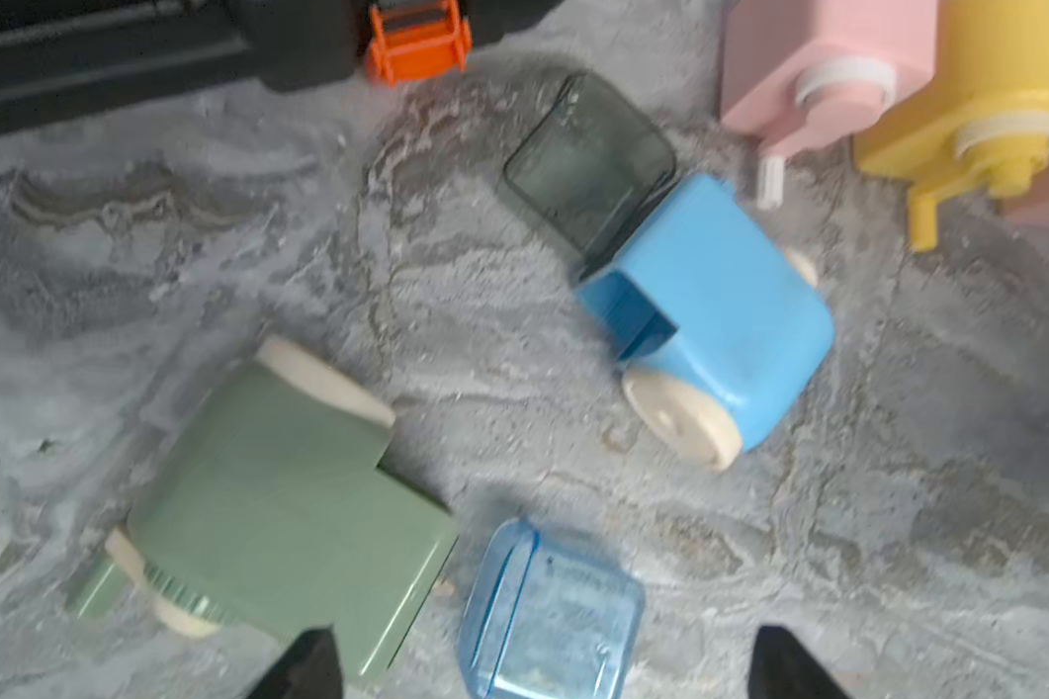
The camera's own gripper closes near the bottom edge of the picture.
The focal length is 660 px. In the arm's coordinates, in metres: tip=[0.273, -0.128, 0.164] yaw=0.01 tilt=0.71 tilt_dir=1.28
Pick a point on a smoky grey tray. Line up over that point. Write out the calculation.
Smoky grey tray: at (589, 163)
Going straight down, the gripper lands at: (460, 552)
Gap right in the image ≈ 0.059 m
Gap up in the image ≈ 0.138 m
Image right, in the arm's axes = (cos(yaw), sin(yaw)) = (cos(0.01), sin(0.01)) = (1.000, 0.010)
Image up, in the arm's axes = (-sin(yaw), cos(yaw)) = (-0.010, 1.000)
Move = gap right · image right + gap up · image up = 0.059 · (1.000, 0.010) + 0.138 · (-0.010, 1.000) = (0.058, 0.139) m
Target = tip + move = (0.273, -0.128) + (0.058, 0.139) = (0.331, 0.011) m
Length of the move = √(0.058² + 0.139²) = 0.151 m
Lined up already (within 0.02 m)? 0.151 ≥ 0.02, so no
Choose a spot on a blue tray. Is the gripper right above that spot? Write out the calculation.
Blue tray: at (549, 624)
Going straight down, the gripper lands at: (460, 552)
Gap right in the image ≈ 0.034 m
Gap up in the image ≈ -0.027 m
Image right, in the arm's axes = (cos(yaw), sin(yaw)) = (cos(0.01), sin(0.01)) = (1.000, 0.010)
Image up, in the arm's axes = (-sin(yaw), cos(yaw)) = (-0.010, 1.000)
Move = gap right · image right + gap up · image up = 0.034 · (1.000, 0.010) + (-0.027) · (-0.010, 1.000) = (0.034, -0.027) m
Target = tip + move = (0.273, -0.128) + (0.034, -0.027) = (0.307, -0.155) m
Length of the move = √(0.034² + (-0.027)²) = 0.043 m
Lined up (within 0.02 m)? 0.043 ≥ 0.02, so no
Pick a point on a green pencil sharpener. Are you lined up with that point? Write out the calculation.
Green pencil sharpener: at (281, 522)
Going straight down, the gripper lands at: (460, 552)
Gap right in the image ≈ -0.049 m
Gap up in the image ≈ 0.009 m
Image right, in the arm's axes = (cos(yaw), sin(yaw)) = (cos(0.01), sin(0.01)) = (1.000, 0.010)
Image up, in the arm's axes = (-sin(yaw), cos(yaw)) = (-0.010, 1.000)
Move = gap right · image right + gap up · image up = -0.049 · (1.000, 0.010) + 0.009 · (-0.010, 1.000) = (-0.049, 0.009) m
Target = tip + move = (0.273, -0.128) + (-0.049, 0.009) = (0.224, -0.119) m
Length of the move = √((-0.049)² + 0.009²) = 0.050 m
Lined up (within 0.02 m)? 0.050 ≥ 0.02, so no
